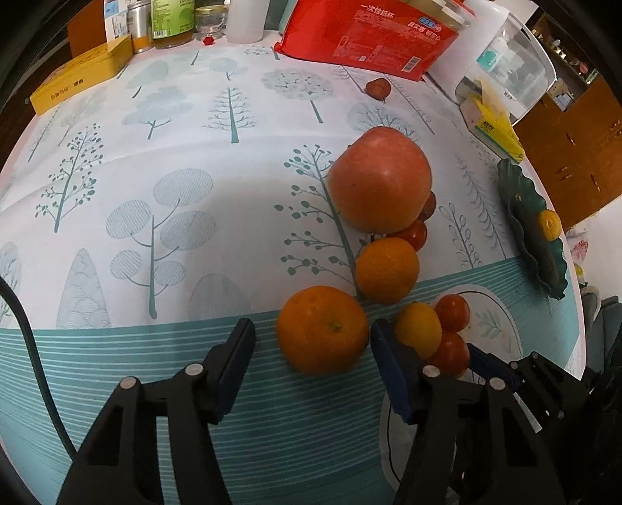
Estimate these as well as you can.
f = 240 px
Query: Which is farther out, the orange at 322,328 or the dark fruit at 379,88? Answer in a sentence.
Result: The dark fruit is deeper.
